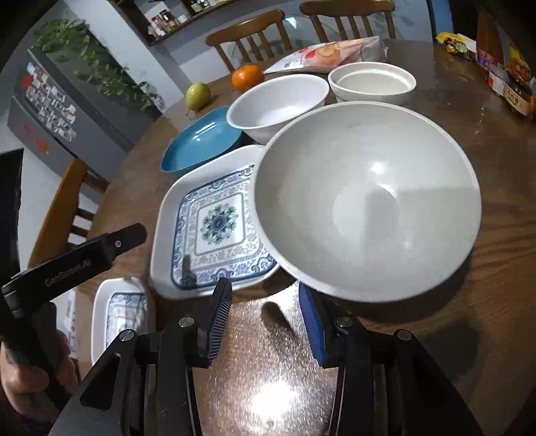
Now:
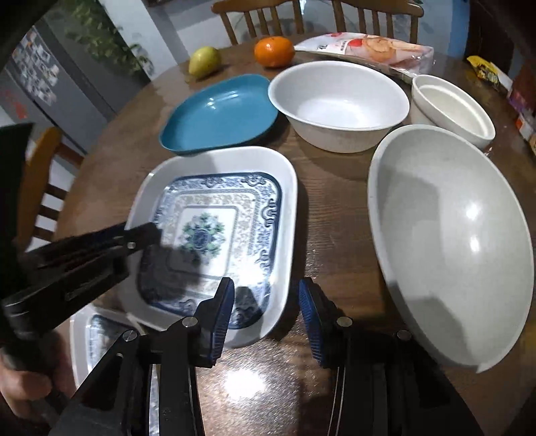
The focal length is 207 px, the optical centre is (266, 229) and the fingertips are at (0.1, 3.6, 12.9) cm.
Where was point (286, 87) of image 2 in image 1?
[243, 109]
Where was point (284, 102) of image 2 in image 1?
[242, 121]
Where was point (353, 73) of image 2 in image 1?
[291, 82]
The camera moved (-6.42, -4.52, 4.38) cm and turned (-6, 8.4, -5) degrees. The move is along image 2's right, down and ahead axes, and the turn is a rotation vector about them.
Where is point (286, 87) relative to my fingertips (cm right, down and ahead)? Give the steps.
In image 1: (243, 109)
Lens distortion: too large to triangulate
Depth ~ 15.8 cm
Right of the camera ~ 1.9 cm
Down from the camera ~ -13.1 cm
From the fingertips = (right, down, depth) - fingertips = (1.9, -13.1, 15.8) - (0.1, 3.6, 12.9) = (1.8, -16.7, 2.9) cm
Would the fingertips close on that exact spot? no
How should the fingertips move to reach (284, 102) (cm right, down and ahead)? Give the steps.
In image 1: (242, 121)
Lens distortion: too large to triangulate
Depth ~ 16.1 cm
Right of the camera ~ 1.6 cm
Down from the camera ~ -11.4 cm
From the fingertips = (right, down, depth) - fingertips = (1.6, -11.4, 16.1) - (0.1, 3.6, 12.9) = (1.5, -15.0, 3.2) cm
Would the fingertips close on that exact spot? no
